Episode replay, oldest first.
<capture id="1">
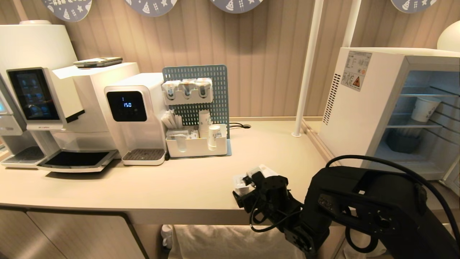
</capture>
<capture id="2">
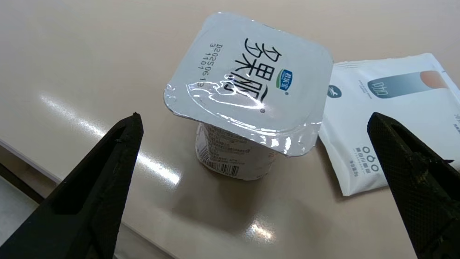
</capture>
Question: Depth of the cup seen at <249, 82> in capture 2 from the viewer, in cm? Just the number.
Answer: 12.1

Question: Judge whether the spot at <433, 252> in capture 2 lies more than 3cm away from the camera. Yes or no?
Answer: Yes.

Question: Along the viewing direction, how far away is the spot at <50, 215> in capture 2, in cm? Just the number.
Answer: 7.1

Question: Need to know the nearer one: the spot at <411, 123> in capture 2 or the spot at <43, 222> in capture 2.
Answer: spot at <43, 222> in capture 2

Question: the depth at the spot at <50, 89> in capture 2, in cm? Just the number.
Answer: 18.4

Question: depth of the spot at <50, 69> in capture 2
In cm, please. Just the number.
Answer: 19.2

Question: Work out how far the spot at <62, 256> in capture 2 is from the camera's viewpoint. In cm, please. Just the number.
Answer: 6.2

